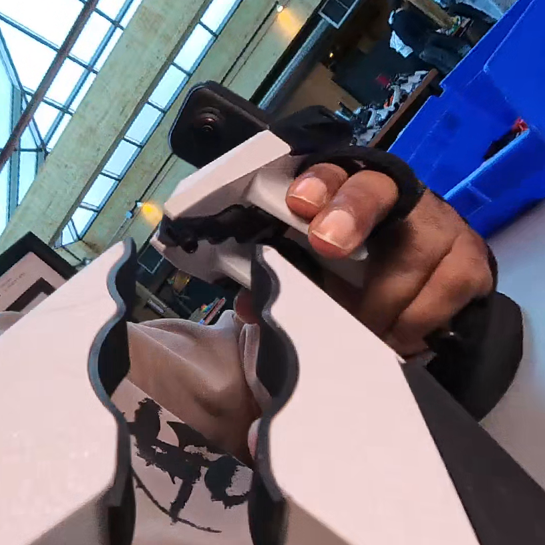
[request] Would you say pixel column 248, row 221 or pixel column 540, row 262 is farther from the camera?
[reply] Pixel column 540, row 262
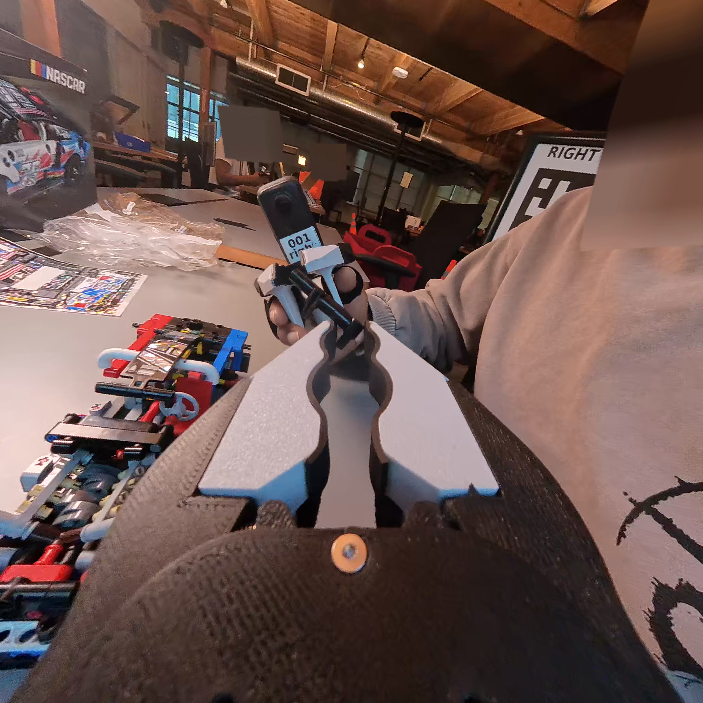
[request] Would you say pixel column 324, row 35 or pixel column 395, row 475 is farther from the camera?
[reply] Pixel column 324, row 35
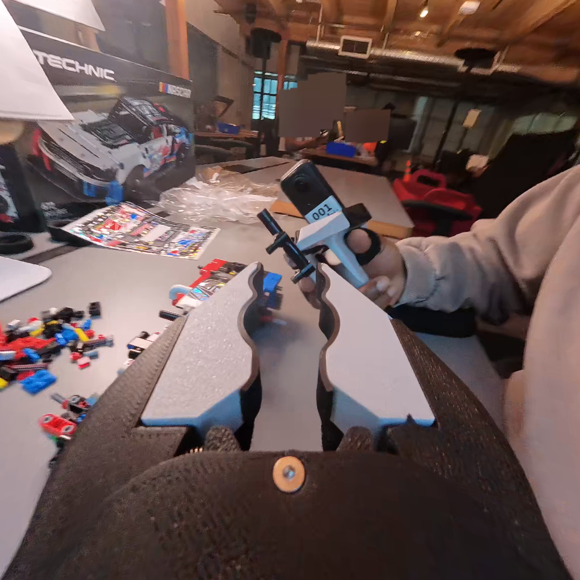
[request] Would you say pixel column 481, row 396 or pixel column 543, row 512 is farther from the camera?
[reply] Pixel column 481, row 396
